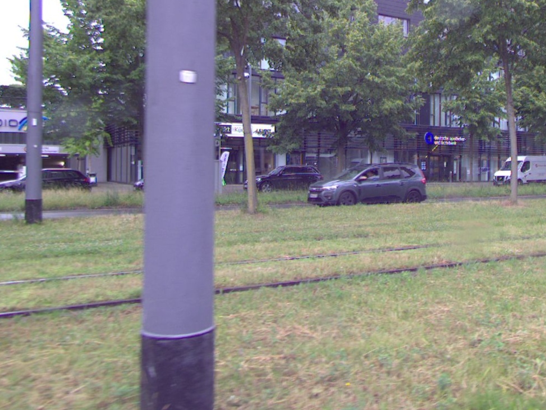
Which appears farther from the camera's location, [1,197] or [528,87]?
[528,87]

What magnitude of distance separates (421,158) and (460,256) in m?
42.7

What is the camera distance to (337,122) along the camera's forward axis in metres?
29.3

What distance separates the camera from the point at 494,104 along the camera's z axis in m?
32.4

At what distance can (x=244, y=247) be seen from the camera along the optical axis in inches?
346

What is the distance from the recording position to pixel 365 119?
28.4 metres

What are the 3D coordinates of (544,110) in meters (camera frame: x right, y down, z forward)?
(18.00, -5.99, 34.86)

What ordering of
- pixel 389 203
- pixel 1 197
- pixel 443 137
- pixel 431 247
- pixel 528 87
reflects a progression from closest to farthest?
pixel 431 247
pixel 389 203
pixel 1 197
pixel 528 87
pixel 443 137

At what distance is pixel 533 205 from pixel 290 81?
1433 centimetres

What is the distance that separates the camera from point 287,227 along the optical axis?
12.0 meters

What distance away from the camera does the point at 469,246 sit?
8771mm

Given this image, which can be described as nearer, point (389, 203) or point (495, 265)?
point (495, 265)

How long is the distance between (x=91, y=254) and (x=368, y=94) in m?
22.7

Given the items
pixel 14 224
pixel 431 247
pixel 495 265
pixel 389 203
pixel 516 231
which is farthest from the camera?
pixel 389 203

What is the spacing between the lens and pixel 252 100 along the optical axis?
1765 inches

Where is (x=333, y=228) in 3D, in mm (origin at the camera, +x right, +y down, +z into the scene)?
(1262, 464, 11404)

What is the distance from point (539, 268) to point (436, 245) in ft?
6.99

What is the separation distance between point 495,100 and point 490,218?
2073 cm

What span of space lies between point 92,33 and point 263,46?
13969 millimetres

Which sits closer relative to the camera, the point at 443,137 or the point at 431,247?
the point at 431,247

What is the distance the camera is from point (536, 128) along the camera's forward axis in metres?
35.8

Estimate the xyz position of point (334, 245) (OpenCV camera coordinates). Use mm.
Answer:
(1051, 637, 9229)

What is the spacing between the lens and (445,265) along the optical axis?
7.39 m
